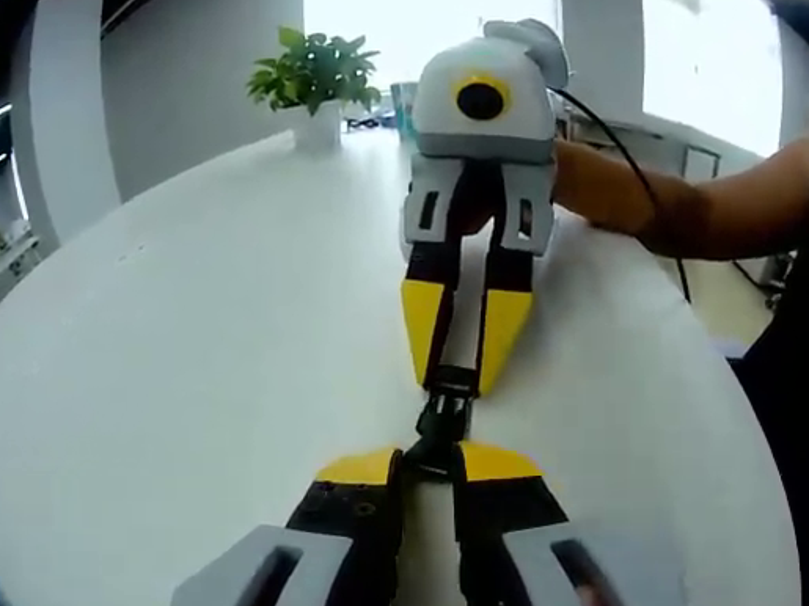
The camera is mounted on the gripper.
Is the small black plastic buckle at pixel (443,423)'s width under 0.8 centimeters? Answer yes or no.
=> no
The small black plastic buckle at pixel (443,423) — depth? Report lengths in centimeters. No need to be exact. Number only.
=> 13
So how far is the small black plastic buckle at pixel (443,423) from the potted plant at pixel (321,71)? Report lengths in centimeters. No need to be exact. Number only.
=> 86
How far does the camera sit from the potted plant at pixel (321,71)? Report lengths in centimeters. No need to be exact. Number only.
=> 68
